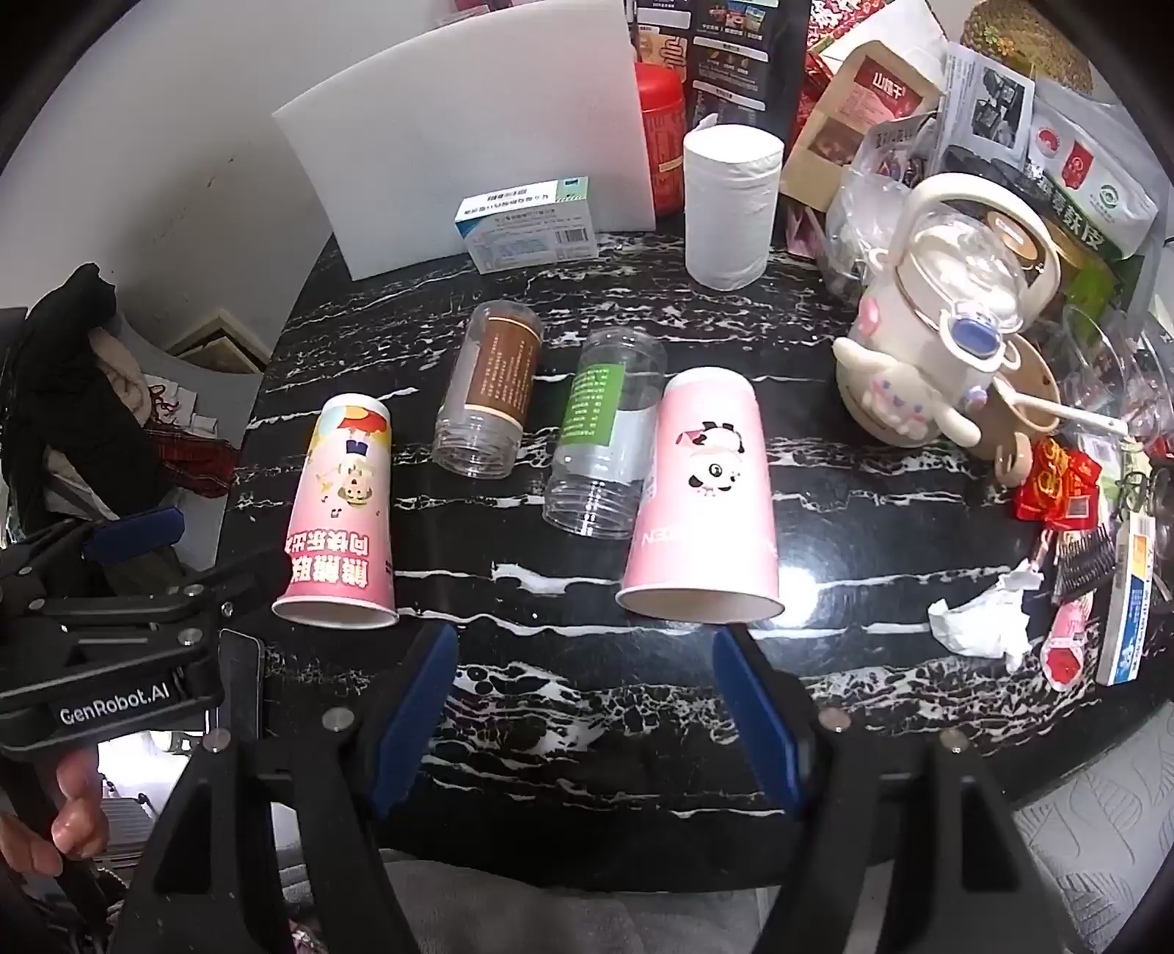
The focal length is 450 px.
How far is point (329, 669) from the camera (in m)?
0.298
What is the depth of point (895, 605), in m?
0.242
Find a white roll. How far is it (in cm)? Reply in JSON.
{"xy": [731, 206], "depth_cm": 25.7}
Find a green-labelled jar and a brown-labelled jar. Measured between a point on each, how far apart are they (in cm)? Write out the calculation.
Green-labelled jar: pixel (599, 441), depth ≈ 24.9 cm
Brown-labelled jar: pixel (489, 397), depth ≈ 27.6 cm
Offset across the image ≈ 7.6 cm
Depth offset = 27.6 − 24.9 = 2.7 cm
Straight-line distance = √(offset across the image² + depth offset²) = √(7.6² + 2.7²) = 8.1 cm
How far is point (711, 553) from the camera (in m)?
0.195
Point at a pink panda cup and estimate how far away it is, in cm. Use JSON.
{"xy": [705, 507], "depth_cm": 20.7}
